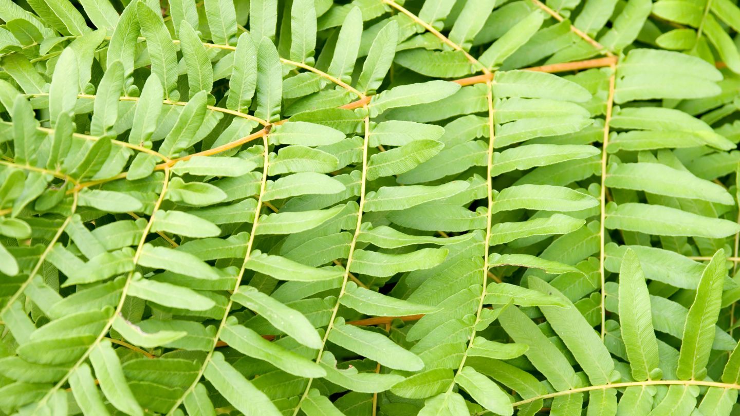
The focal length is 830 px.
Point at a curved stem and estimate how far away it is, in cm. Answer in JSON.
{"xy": [487, 225], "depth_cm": 36.4}
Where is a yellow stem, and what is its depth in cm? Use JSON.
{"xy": [603, 208], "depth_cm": 38.9}
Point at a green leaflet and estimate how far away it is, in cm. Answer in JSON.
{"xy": [637, 318], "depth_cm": 35.4}
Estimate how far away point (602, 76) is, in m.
0.41
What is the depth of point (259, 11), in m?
0.37
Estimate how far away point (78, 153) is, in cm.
32.1
